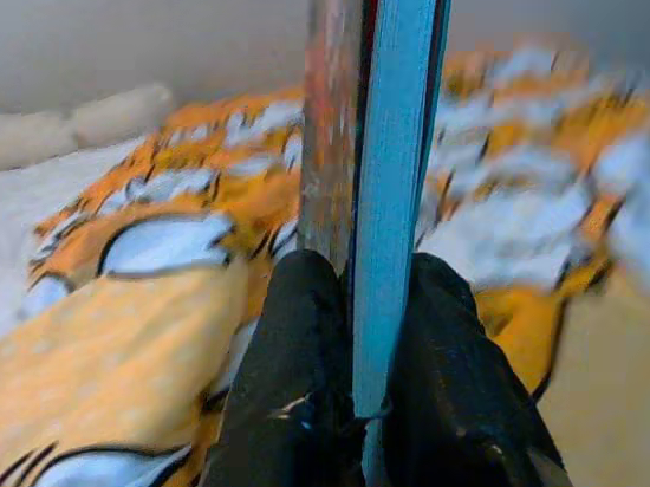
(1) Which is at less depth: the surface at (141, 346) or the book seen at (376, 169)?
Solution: book seen at (376, 169)
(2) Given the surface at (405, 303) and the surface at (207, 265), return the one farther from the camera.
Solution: surface at (207, 265)
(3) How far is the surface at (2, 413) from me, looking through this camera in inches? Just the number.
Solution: 11.9
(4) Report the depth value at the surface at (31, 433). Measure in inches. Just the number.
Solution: 11.1
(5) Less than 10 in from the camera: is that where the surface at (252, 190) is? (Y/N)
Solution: N
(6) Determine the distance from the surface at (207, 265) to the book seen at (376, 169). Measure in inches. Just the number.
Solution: 12.9
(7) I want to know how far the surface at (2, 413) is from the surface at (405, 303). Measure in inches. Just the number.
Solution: 13.1
